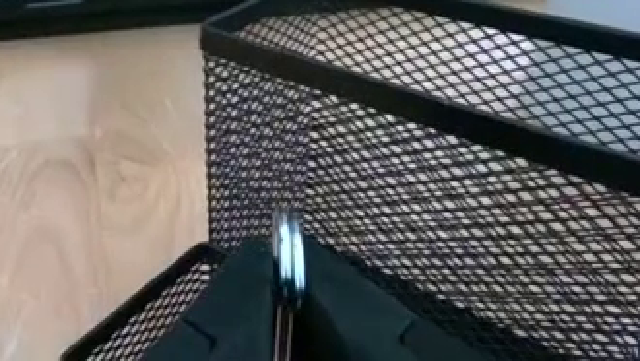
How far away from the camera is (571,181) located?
0.376 feet

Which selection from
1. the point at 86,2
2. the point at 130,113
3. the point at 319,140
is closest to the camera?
the point at 319,140

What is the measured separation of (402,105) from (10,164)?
201mm

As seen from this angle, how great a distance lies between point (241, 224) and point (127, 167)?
12.1cm

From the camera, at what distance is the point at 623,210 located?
0.112 meters

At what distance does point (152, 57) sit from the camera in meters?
0.352

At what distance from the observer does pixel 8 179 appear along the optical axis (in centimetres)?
24.6

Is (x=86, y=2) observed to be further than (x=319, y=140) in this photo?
Yes

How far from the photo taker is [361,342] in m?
0.071

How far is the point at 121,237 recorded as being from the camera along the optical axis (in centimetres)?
22.4

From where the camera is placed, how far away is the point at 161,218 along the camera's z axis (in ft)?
0.772

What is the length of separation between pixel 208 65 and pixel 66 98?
19.8 cm

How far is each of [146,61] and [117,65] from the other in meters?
0.017

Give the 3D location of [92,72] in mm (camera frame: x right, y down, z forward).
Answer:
(-126, -60, 330)

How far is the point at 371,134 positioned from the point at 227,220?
0.051m

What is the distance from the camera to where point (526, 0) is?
46.8cm

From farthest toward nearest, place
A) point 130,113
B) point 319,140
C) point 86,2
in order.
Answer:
point 86,2, point 130,113, point 319,140

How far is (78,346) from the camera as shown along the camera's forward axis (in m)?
0.135

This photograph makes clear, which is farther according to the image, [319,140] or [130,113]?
[130,113]

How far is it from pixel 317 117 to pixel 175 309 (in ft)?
0.213

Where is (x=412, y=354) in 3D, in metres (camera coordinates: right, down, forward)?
(0.009, 0.018, 0.068)

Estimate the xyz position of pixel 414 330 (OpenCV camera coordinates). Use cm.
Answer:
(1.0, 1.7, 7.4)
